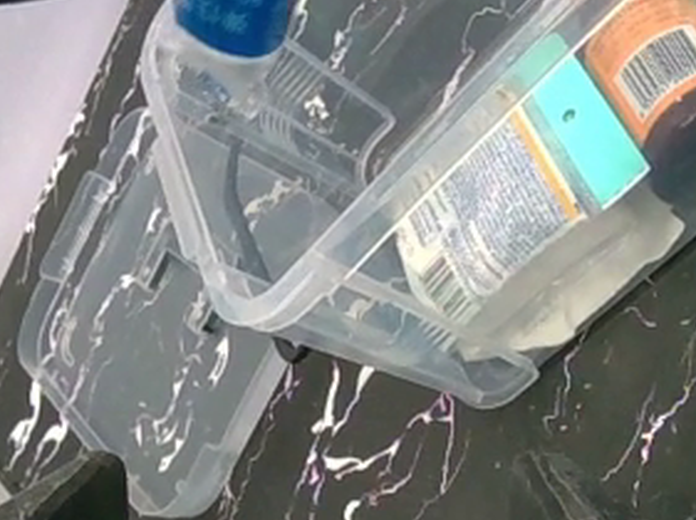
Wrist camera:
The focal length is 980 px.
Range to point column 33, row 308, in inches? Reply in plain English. From the viewpoint of this photo, point column 33, row 308 is 25.1 in away.
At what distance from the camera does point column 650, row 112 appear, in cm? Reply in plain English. In this image, the depth of point column 650, row 112 is roughly 30.2 cm.
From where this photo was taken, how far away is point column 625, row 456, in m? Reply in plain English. The depth of point column 625, row 456 is 0.316 m.
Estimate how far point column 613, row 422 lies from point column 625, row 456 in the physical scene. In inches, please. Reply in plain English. The segment joining point column 625, row 456 and point column 613, row 422 has a length of 0.5 in.
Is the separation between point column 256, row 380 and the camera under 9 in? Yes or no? no
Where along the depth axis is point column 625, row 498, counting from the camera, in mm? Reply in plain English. Point column 625, row 498 lies at roughly 310 mm from the camera.
